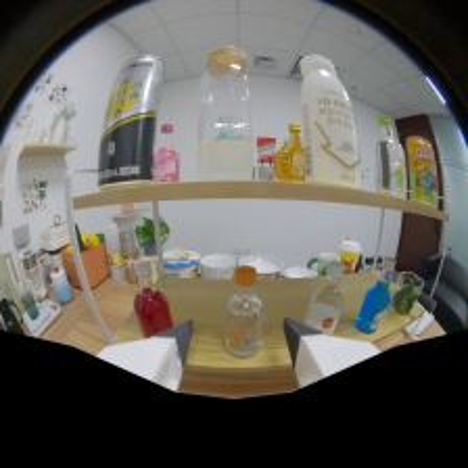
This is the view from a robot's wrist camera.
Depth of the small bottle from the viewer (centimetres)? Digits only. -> 14.8
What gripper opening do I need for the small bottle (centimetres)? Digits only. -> 3.2
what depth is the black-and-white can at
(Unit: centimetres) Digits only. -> 10.8
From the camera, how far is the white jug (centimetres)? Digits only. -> 10.9
